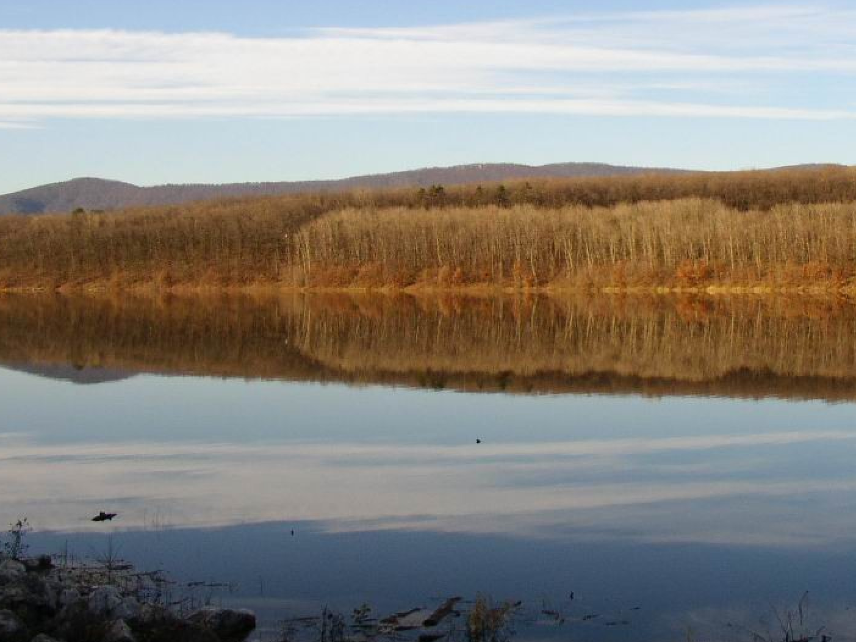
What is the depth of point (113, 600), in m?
8.430
